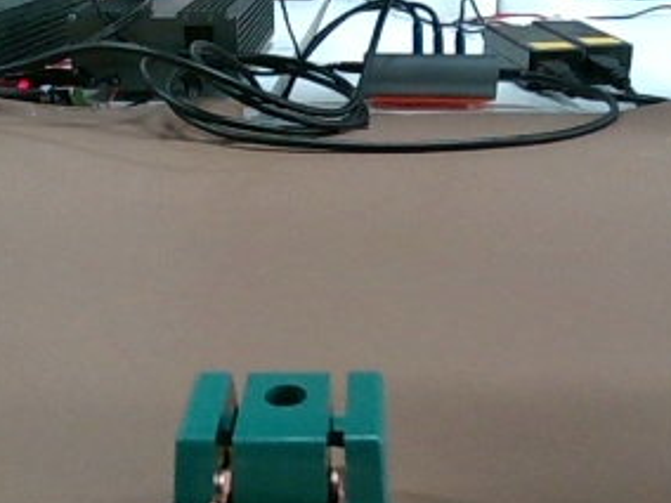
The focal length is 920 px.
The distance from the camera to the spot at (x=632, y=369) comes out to 290 millimeters.
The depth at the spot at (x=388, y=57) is 637 millimeters.
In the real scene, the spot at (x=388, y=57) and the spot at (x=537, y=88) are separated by 118 millimeters, point to point.
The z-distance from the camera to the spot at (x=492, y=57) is 633 millimeters.
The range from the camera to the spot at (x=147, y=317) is 331 millimeters.
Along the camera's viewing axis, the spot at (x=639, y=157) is 503 millimeters out.
